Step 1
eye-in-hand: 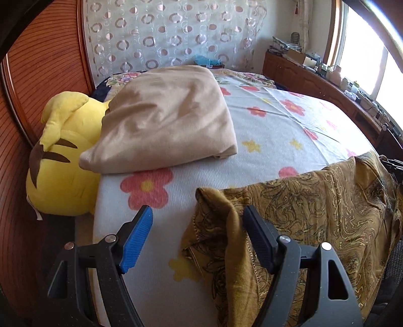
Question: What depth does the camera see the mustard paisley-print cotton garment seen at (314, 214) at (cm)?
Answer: roughly 10.6 cm

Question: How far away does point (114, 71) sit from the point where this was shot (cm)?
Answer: roughly 143.3 cm

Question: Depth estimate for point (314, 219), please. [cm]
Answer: roughly 10.4 cm

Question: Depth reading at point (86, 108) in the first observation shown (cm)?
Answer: roughly 32.7 cm

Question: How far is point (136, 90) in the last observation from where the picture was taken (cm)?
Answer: roughly 19.3 cm

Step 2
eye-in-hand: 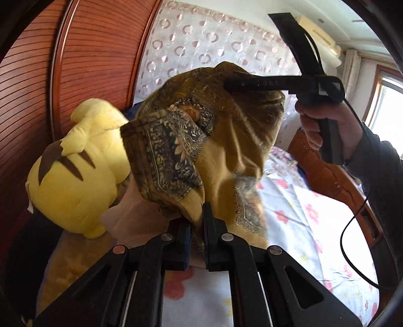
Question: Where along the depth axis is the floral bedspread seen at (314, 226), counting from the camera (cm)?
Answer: roughly 25.1 cm

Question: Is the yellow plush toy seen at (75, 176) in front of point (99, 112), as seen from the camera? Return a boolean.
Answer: true

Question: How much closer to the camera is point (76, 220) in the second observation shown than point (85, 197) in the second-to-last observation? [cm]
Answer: 5.1 cm

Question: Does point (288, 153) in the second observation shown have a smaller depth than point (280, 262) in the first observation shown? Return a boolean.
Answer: false

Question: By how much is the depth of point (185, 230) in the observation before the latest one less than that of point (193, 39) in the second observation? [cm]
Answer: 122.3 cm

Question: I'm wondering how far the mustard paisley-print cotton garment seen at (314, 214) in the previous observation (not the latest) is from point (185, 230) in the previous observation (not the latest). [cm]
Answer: roughly 11.5 cm

